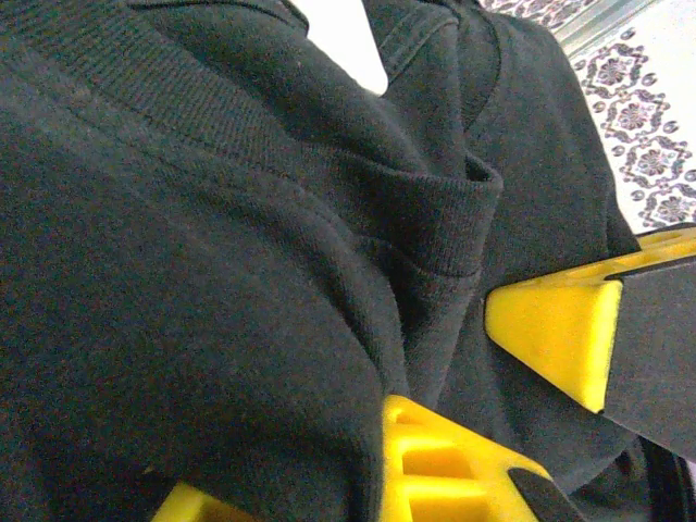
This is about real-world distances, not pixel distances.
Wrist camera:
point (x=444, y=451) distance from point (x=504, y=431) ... 8.1 cm
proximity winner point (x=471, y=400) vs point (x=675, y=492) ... Point (x=471, y=400)
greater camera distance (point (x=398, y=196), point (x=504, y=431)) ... Point (x=504, y=431)
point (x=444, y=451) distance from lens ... 6.9 cm
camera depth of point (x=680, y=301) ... 9.7 cm
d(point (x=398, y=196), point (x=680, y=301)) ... 7.1 cm
